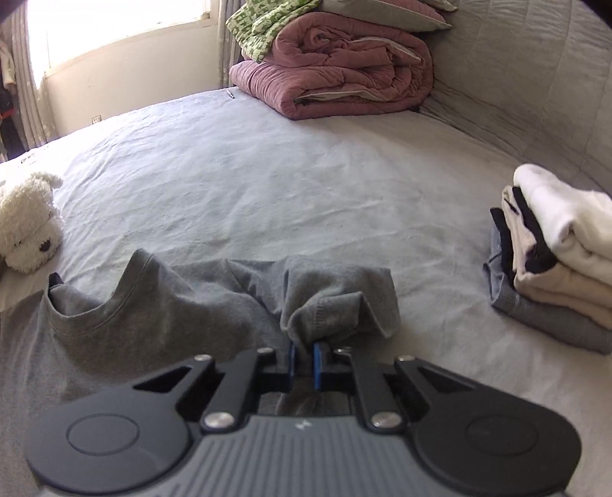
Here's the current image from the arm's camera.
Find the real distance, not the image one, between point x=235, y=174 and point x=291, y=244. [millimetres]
199 mm

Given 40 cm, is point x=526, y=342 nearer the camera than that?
yes

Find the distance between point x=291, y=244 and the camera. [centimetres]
30.8 cm

